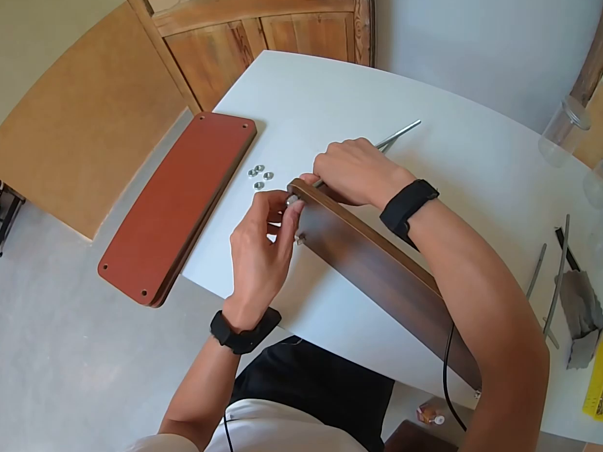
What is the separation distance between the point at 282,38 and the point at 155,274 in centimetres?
94.0

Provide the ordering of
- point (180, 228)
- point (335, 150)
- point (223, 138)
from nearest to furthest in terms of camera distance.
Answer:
point (335, 150) < point (180, 228) < point (223, 138)

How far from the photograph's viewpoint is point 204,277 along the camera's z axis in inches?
18.01

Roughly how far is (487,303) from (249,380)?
0.495 metres

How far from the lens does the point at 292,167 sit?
20.81 inches

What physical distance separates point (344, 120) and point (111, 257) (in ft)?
1.675

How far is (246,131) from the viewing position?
547mm

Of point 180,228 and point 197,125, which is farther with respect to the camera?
point 197,125

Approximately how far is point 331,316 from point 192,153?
383mm

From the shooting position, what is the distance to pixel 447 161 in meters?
0.520

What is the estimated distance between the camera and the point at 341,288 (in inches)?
16.88

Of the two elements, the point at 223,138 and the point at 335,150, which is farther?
the point at 223,138

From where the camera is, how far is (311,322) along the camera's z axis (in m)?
0.414

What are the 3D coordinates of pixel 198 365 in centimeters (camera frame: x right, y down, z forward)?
(-12.5, 17.8, 33.4)

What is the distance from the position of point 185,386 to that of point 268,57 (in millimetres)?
726

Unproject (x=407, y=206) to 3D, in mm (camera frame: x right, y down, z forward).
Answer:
(103, -19, 278)

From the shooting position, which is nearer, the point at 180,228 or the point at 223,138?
the point at 180,228

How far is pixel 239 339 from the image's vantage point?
330mm

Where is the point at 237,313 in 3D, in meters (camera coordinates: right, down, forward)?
(-0.072, 0.100, 0.328)

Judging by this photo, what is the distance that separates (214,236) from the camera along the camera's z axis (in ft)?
1.559

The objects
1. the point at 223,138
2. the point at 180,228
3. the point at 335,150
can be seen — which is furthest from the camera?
the point at 223,138

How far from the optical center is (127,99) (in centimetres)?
139.4

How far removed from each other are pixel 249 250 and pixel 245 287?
4.6 cm
